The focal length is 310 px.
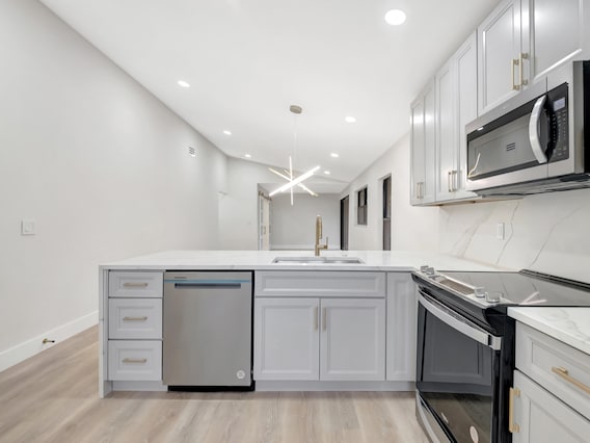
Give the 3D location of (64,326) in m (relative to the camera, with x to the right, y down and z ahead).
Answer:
(-2.28, 1.04, 3.23)

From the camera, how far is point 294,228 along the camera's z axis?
42.5 feet

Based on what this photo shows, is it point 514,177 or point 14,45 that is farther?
point 14,45

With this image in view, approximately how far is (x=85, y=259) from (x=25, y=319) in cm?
84

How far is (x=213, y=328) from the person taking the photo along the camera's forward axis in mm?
2143

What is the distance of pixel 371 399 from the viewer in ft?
6.84

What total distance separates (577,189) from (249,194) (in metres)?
8.24

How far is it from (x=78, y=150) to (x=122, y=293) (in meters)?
2.13

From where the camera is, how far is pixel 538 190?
158cm

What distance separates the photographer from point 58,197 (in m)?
3.19

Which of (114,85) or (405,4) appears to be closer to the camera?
(405,4)

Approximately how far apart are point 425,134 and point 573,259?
146cm

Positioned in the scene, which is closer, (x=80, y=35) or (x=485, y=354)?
(x=485, y=354)

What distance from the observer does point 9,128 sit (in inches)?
106

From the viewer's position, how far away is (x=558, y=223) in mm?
1588

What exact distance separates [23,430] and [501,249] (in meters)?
3.06

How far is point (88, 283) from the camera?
359cm

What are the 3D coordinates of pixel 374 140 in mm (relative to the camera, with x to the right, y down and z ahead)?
(1187, -1195, 4631)

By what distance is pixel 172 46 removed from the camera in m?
3.28

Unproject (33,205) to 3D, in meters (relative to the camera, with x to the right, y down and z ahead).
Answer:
(-2.34, -0.14, 2.92)

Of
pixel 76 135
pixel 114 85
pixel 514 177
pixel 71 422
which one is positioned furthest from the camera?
pixel 114 85

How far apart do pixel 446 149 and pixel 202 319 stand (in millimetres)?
2087

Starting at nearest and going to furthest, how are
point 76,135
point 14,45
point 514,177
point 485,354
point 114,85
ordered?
1. point 485,354
2. point 514,177
3. point 14,45
4. point 76,135
5. point 114,85
